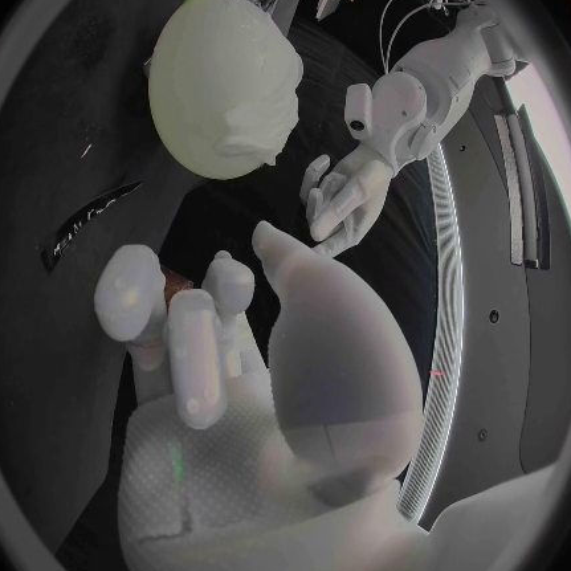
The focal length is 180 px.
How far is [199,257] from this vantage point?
57.6 cm

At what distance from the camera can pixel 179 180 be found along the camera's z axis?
0.264 meters

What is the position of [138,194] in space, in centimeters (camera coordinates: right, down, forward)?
(-19.0, -9.8, 17.1)

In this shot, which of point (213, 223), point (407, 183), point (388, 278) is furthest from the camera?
point (407, 183)

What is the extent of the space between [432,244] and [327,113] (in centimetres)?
128.7

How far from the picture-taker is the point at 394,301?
99.3 cm

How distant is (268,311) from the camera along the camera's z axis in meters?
0.645

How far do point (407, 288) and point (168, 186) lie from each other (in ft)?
4.374

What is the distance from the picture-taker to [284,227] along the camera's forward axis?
2.354 feet

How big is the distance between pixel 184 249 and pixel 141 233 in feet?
1.236

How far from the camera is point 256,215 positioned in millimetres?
678

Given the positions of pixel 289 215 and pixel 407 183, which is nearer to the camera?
pixel 289 215

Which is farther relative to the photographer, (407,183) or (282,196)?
(407,183)

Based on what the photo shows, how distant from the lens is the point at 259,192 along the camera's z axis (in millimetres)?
695

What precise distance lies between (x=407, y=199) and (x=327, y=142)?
0.812 meters

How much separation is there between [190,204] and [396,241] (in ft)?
3.966

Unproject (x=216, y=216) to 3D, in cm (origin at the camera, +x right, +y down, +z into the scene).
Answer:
(-25.5, -20.8, 61.6)

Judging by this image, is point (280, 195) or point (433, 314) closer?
point (280, 195)

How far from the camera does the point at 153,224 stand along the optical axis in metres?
0.238

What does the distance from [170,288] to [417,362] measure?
1493 mm

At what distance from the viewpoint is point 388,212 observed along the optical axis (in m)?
1.065

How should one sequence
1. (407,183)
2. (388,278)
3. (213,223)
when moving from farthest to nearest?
(407,183) > (388,278) > (213,223)

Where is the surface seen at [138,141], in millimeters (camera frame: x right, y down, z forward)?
(-162, -132, 132)
